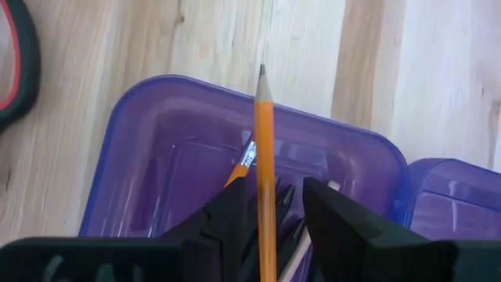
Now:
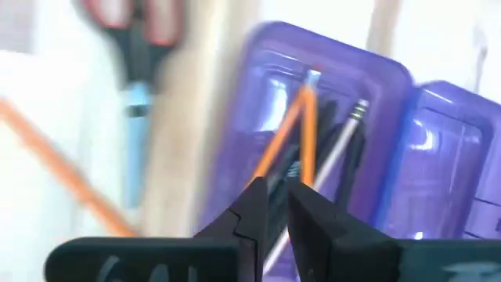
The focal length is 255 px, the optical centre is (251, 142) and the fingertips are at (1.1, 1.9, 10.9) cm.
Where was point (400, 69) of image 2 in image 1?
[385, 145]
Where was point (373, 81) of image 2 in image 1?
[347, 158]
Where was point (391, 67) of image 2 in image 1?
[373, 143]
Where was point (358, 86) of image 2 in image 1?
[325, 164]
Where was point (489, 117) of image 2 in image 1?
out of view
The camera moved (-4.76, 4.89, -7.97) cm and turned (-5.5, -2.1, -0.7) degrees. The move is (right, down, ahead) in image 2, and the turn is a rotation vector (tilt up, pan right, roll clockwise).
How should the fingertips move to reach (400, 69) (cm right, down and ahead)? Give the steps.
In image 1: (385, 145)
Lens distortion: small
Without the rotation = (385, 145) rotated by (5.5, 2.1, 0.7) degrees = (398, 122)
Parallax in y = 122 − 69 = 53 px
Pixels from centre = 122 − 142 = -20 px
Depth = (focal length × move down − pixels from centre × move ahead) / parallax = (255 × 4.89 − (-20) × (-7.97)) / 53 = (1246.95 − 159.4) / 53 = 1087.55 / 53 = 20.5 cm
Right of the camera ≈ 12.1 cm
Down from the camera ≈ -6.0 cm
From the fingertips = (right, down, depth) − fingertips = (12.1, -6.0, 20.5) − (1.1, 1.9, 10.9) = (11.0, -7.9, 9.6) cm
Between the fingers? no
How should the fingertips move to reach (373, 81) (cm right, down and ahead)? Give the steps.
In image 1: (347, 158)
Lens distortion: small
Without the rotation = (347, 158) rotated by (5.5, 2.1, 0.7) degrees = (358, 135)
Parallax in y = 135 − 81 = 54 px
Pixels from centre = 135 − 142 = -7 px
Depth = (focal length × move down − pixels from centre × move ahead) / parallax = (255 × 4.89 − (-7) × (-7.97)) / 54 = (1246.95 − 55.79) / 54 = 1191.16 / 54 = 22.1 cm
Right of the camera ≈ 10.6 cm
Down from the camera ≈ -5.4 cm
From the fingertips = (right, down, depth) − fingertips = (10.6, -5.4, 22.1) − (1.1, 1.9, 10.9) = (9.5, -7.3, 11.2) cm
Between the fingers? no
